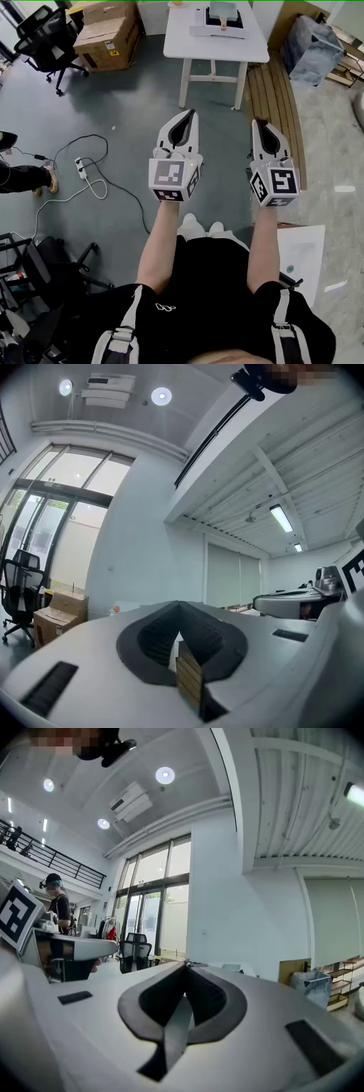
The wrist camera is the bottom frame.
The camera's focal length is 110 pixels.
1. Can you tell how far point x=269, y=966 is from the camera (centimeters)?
135.4 centimeters.
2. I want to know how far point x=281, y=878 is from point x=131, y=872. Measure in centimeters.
511.7 centimeters.
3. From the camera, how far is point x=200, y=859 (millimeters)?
2447 millimeters.
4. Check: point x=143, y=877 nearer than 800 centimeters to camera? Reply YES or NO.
YES.
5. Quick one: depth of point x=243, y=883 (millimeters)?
1866 millimeters.
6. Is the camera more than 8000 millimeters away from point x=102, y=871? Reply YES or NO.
NO.
